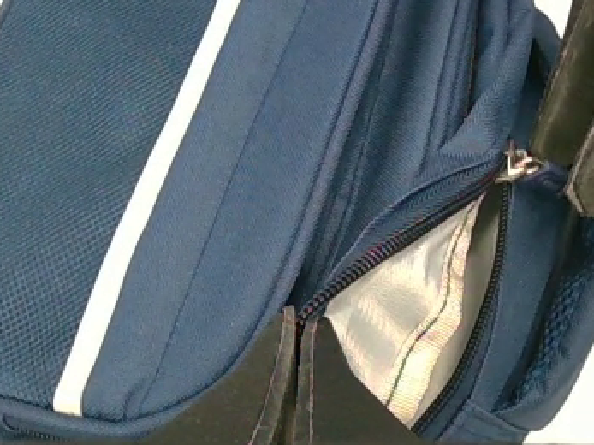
In three-dimensional space, how far apart are the spot at (81, 5) and the spot at (36, 312)? Reply in plain English. -> The real-world distance between the spot at (81, 5) and the spot at (36, 312) is approximately 10.1 cm.
Depth-wise, which is further back, the spot at (36, 312) or the spot at (81, 5)? Reply in plain English. -> Of the spot at (36, 312) and the spot at (81, 5), the more remote from the camera is the spot at (81, 5).
the depth at the spot at (406, 33)? Reply in plain English. -> The range from the camera to the spot at (406, 33) is 20.9 cm.
Tell me the distance from the viewpoint to the spot at (526, 218). Reply in plain English. -> The camera is separated from the spot at (526, 218) by 19.5 cm.
How far do you reckon the spot at (406, 33) is from the spot at (526, 218)? Reply in plain English. -> The segment joining the spot at (406, 33) and the spot at (526, 218) has a length of 6.8 cm.
Tell me how far into the scene the spot at (457, 375) sits, measured from the camera. Reply in plain English. -> The distance from the camera to the spot at (457, 375) is 18.1 cm.
Can you measure the spot at (243, 81) to the spot at (457, 375)? Reply in plain English. -> As the crow flies, the spot at (243, 81) to the spot at (457, 375) is 10.4 cm.
